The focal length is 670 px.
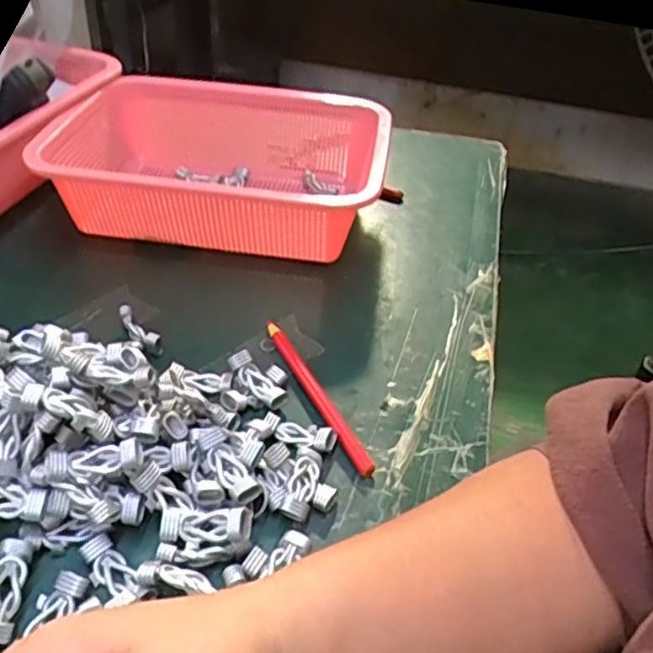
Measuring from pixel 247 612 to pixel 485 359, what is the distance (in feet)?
0.918

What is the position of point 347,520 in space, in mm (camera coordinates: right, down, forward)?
(11, 102, 354)

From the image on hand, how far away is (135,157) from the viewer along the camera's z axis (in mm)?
609

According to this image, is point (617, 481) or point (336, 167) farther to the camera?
point (336, 167)

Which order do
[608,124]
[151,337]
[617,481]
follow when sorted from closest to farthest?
[617,481] → [151,337] → [608,124]

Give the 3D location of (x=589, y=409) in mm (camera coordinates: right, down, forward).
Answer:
(123, 39, 313)

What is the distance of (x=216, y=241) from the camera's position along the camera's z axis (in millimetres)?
521

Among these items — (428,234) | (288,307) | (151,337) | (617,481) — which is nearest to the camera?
(617,481)

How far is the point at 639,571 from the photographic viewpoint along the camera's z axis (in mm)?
271

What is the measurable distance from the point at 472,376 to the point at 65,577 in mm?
268

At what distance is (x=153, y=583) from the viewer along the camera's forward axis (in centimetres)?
30.5

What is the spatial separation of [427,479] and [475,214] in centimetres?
29.4

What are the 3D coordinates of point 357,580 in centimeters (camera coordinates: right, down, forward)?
(1.1, 9.3, 24.7)

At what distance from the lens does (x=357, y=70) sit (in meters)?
1.941

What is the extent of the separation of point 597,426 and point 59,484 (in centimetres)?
25.3

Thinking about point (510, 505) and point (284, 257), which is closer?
point (510, 505)

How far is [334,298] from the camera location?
497 mm

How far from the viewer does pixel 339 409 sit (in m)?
0.409

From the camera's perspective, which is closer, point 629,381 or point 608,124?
point 629,381

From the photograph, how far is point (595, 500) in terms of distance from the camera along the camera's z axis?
0.283 m

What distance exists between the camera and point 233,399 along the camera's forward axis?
40.1cm

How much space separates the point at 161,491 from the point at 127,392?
0.056 meters

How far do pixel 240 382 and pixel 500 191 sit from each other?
0.349 m
